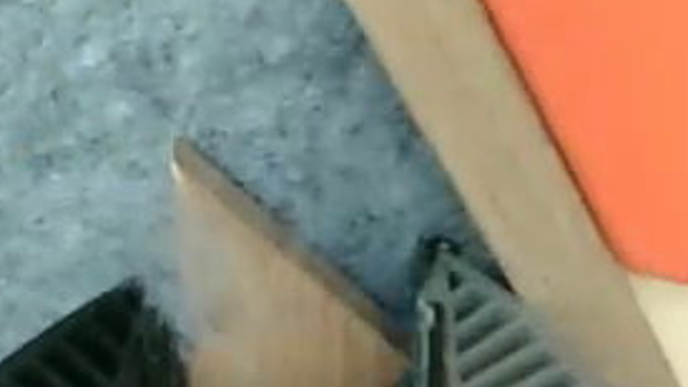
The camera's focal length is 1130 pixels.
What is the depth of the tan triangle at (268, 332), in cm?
12.0
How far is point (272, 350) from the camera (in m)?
0.117
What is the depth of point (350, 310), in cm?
11.4
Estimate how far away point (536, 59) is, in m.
0.096
